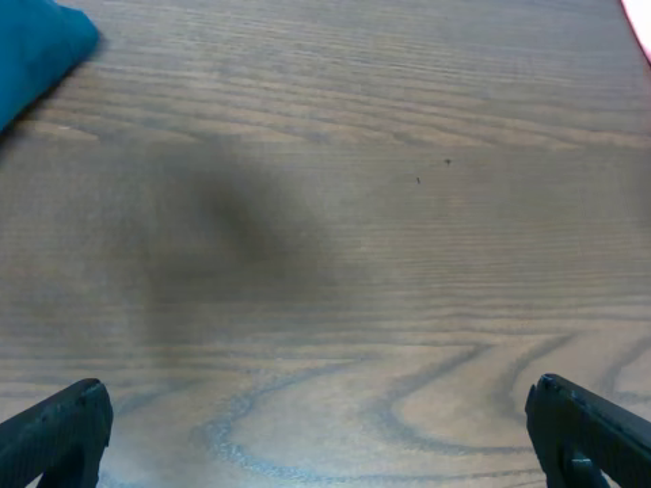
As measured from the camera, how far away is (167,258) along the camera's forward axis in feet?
1.001

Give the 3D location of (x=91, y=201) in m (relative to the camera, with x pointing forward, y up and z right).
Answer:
(0.307, 0.030, -0.165)

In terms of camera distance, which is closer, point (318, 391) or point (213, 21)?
point (318, 391)

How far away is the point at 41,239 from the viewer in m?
0.290

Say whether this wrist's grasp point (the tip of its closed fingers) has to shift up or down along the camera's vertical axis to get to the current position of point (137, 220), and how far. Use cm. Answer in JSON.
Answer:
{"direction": "up", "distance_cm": 5.1}

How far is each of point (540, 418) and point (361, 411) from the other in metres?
0.224

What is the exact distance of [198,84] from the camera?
36.3 centimetres

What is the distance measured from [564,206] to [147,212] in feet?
1.188

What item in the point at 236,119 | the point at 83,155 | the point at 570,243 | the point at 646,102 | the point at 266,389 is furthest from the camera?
the point at 646,102

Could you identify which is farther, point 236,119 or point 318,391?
point 236,119

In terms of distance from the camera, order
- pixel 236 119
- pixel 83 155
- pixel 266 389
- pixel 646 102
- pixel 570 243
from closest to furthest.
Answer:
pixel 266 389
pixel 83 155
pixel 236 119
pixel 570 243
pixel 646 102

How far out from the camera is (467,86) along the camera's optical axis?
43.5 centimetres

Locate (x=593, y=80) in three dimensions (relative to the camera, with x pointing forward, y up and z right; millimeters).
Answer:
(484, 180, 295)

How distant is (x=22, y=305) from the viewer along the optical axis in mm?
273

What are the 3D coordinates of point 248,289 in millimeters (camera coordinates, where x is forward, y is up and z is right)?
(311, -32, -54)

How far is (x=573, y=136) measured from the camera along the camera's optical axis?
444 mm

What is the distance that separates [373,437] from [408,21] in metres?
0.394

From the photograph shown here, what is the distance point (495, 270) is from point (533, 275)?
1.42 inches

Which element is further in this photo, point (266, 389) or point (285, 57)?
point (285, 57)

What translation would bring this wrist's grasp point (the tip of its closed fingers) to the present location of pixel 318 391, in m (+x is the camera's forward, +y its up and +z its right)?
(0.202, -0.065, -0.003)

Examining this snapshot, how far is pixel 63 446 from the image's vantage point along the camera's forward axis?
8.0cm

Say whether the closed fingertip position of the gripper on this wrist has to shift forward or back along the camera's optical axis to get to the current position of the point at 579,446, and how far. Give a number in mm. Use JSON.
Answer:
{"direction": "back", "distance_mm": 19}

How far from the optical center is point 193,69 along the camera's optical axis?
0.367 meters

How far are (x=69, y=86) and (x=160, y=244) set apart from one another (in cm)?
15.0

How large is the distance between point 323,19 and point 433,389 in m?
0.347

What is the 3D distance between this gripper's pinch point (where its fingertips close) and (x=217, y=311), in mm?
218

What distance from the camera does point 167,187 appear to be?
0.324m
